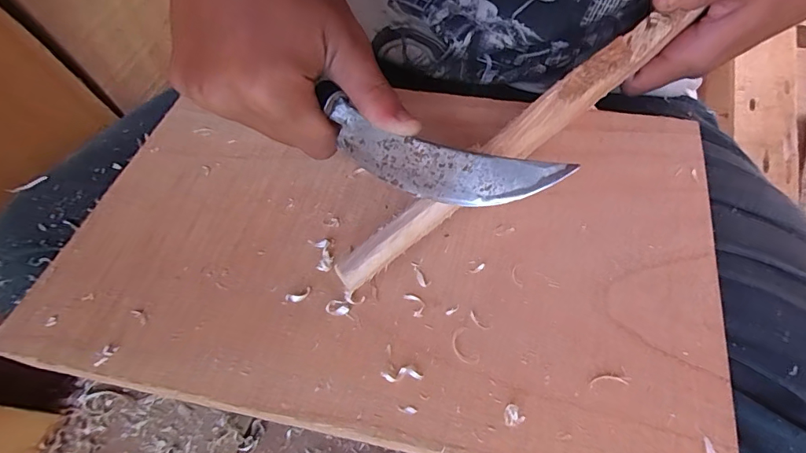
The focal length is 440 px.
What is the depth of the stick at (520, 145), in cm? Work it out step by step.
Opposite edges: (338, 277), (680, 12)
Real span ~ 20.6 cm
Apparent span = sqrt((680 - 338)**2 + (277 - 12)**2) = 433 px
Distance from the camera = focal length * real span / apparent span = 440 * 20.6 / 433 = 20.9 cm
